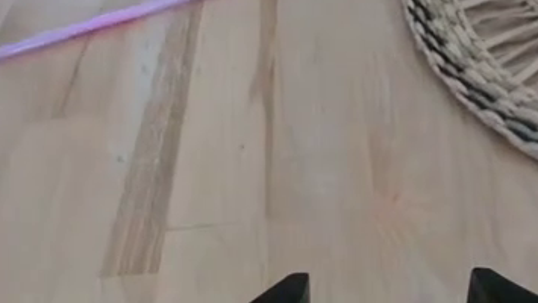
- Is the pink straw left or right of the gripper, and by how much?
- Just about 20.6 centimeters to the left.
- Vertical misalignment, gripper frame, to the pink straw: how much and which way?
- 4.4 centimeters up in the wrist view.
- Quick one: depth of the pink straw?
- The camera is 30.8 centimeters from the pink straw.
